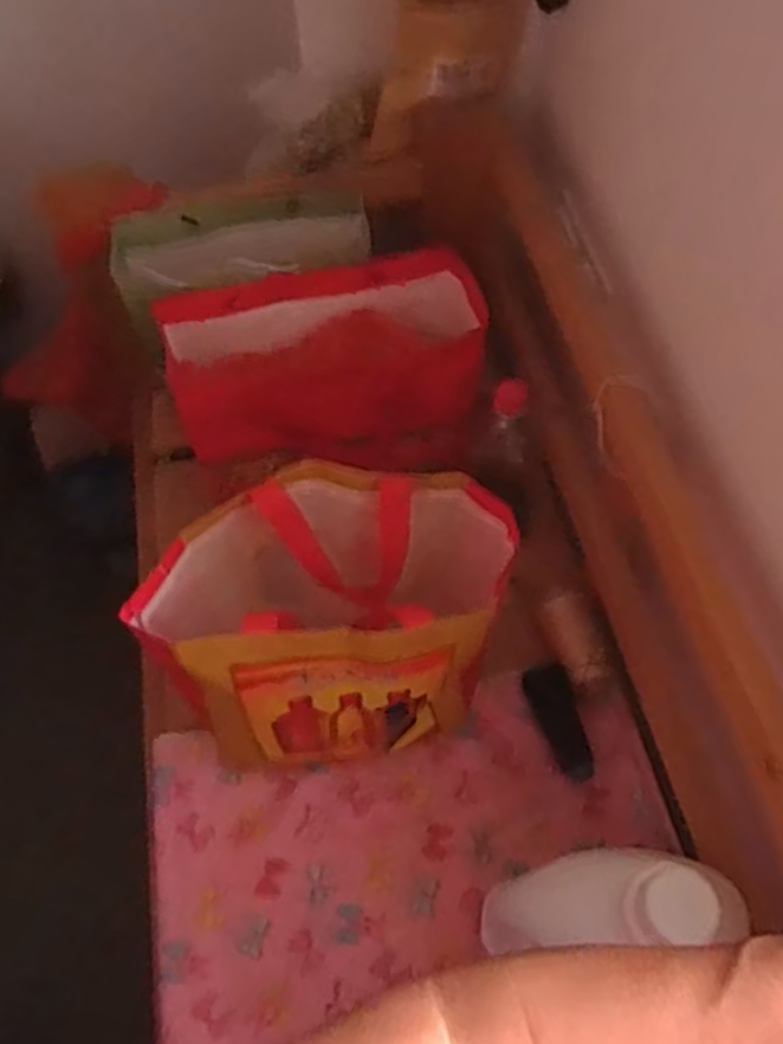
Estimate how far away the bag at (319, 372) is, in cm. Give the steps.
Edge pixels: (173, 402), (485, 349)
Physical size ≈ 32.9 cm
Apparent size = sqrt((485 - 173)^2 + (402 - 349)^2) = 316 px
Focal length ≈ 820 px
Distance from the camera = focal length * physical size / apparent size = 820 * 32.9 / 316 = 85.4 cm
